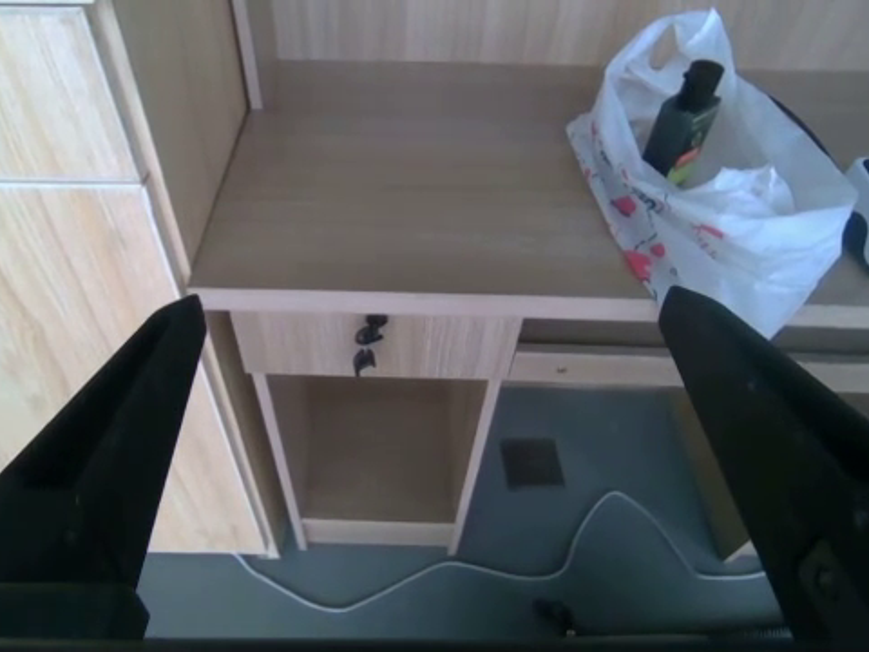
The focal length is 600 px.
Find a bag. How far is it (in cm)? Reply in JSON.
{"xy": [710, 191], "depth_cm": 46.6}
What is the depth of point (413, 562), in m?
1.029
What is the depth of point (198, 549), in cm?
95.3
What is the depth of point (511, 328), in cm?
58.5
